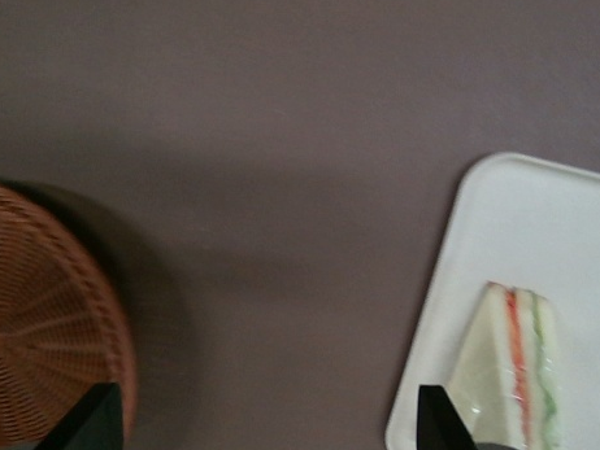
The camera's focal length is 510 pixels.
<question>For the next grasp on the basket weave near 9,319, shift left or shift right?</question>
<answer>left</answer>
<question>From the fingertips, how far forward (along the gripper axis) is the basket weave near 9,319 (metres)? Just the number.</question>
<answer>0.247</answer>
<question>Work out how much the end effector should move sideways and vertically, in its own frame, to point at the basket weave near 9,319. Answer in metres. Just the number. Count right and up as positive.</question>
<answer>[-0.237, -0.065]</answer>
